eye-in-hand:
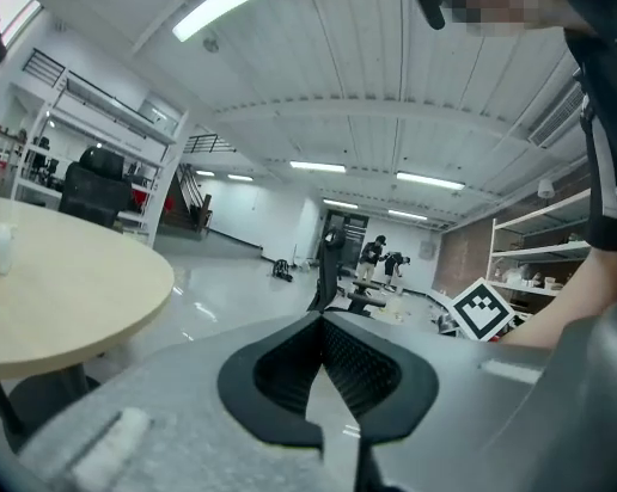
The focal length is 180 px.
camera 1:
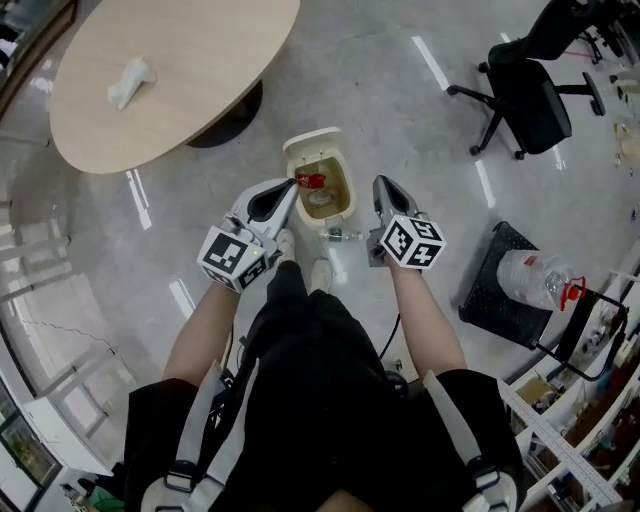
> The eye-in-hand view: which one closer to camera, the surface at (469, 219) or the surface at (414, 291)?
The surface at (469, 219).
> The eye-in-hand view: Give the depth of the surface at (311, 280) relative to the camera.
464 centimeters.
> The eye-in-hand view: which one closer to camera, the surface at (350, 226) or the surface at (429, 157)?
The surface at (429, 157).
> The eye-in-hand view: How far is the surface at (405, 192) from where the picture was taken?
427 centimeters.
